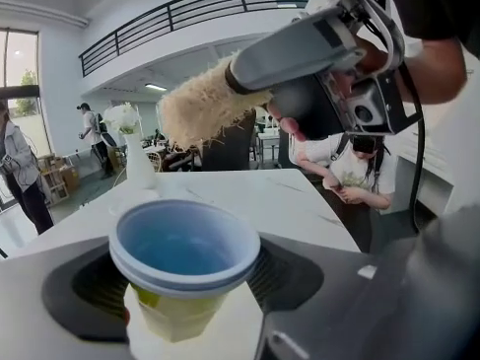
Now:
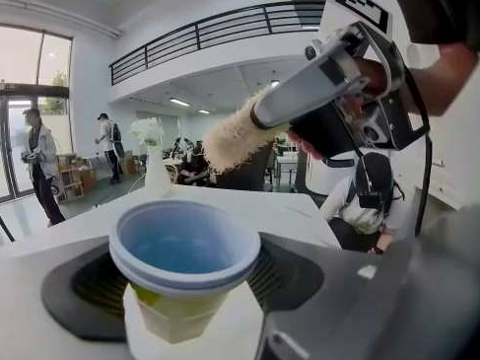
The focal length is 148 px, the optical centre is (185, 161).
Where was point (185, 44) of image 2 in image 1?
[157, 27]
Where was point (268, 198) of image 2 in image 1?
[257, 177]
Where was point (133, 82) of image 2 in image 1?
[105, 71]
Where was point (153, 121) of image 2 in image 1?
[127, 107]
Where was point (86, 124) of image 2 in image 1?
[60, 121]
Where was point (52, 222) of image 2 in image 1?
[42, 230]
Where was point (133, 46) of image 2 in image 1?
[103, 34]
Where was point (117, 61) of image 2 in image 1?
[87, 51]
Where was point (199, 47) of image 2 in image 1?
[172, 29]
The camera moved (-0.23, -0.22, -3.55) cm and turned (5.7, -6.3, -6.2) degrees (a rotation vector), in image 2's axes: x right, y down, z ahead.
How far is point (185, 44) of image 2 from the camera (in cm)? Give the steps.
Same point in image 1: (157, 27)
Lens distortion: too large to triangulate
Depth by eye ≈ 294.6 cm
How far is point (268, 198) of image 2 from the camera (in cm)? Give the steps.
Same point in image 1: (257, 177)
Lens distortion: too large to triangulate
Depth by eye ≈ 47.3 cm
